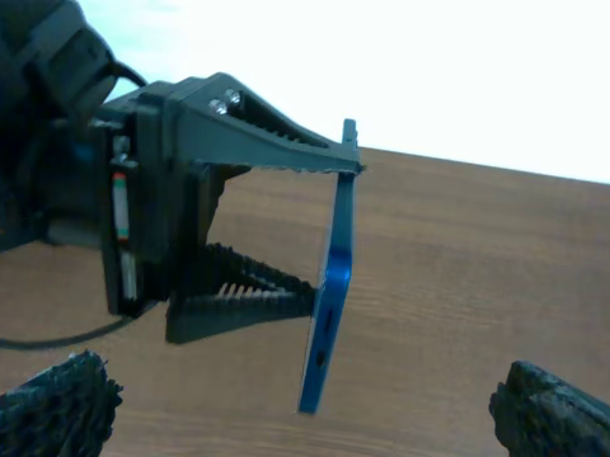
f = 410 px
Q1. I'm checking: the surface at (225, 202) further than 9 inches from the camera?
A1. yep

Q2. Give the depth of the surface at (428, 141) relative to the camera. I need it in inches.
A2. Around 22.7 inches.

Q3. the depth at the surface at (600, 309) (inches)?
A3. 18.6 inches from the camera.

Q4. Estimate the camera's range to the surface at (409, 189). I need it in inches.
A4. Maybe 22.1 inches.

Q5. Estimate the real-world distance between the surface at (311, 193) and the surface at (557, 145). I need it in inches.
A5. I get 13.2 inches.

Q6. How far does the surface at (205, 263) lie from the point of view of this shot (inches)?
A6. I'd say 8.8 inches.

